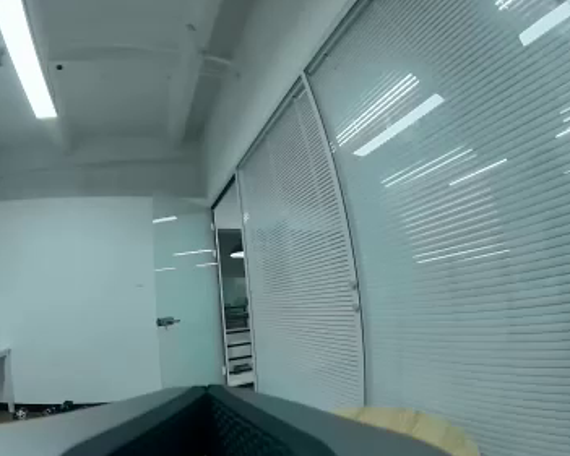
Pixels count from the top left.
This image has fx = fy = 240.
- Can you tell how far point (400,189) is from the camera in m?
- approximately 0.95 m
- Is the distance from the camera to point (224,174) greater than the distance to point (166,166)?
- no
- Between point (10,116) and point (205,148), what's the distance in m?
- approximately 2.35 m
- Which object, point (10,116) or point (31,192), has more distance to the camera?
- point (31,192)
